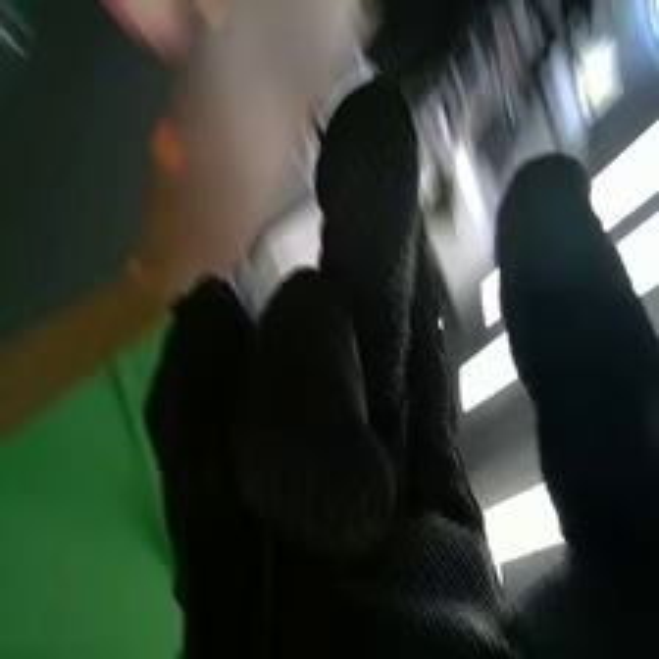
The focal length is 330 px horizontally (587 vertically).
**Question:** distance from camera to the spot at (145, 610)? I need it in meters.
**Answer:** 1.101

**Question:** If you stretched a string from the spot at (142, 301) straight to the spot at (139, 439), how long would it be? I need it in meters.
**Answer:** 0.987

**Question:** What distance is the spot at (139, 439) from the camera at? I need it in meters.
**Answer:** 1.226

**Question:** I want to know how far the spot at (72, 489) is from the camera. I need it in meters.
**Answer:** 1.045

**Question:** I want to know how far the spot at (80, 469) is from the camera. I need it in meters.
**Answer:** 1.074

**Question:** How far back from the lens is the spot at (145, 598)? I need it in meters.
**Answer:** 1.110

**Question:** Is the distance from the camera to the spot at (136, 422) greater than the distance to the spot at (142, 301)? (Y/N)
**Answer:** Y

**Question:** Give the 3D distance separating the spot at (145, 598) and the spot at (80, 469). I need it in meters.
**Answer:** 0.320

